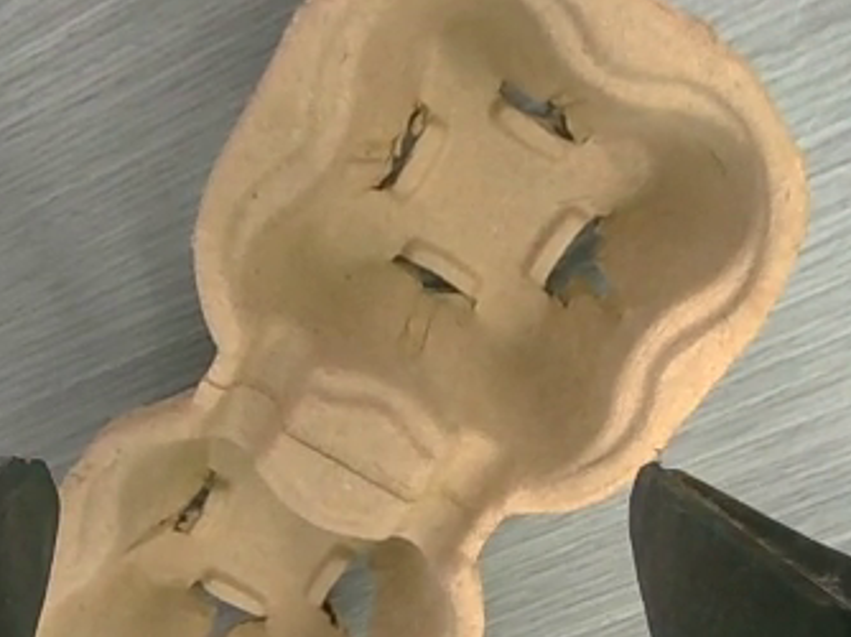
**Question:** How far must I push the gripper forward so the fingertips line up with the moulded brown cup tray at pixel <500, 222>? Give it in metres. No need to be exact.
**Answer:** Around 0.09 metres to go.

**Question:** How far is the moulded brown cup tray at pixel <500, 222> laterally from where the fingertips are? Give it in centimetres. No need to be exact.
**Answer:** Should be 4 centimetres to the right.

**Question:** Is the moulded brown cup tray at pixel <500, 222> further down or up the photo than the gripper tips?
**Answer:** The moulded brown cup tray at pixel <500, 222> is further up in the photo.

